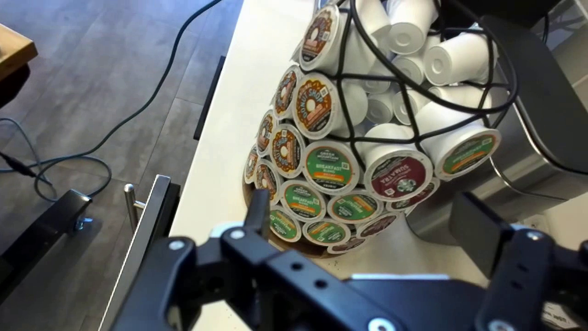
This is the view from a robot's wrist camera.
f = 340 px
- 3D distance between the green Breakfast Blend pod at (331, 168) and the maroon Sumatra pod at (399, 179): 0.054 m
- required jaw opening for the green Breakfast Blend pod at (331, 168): 0.047 m
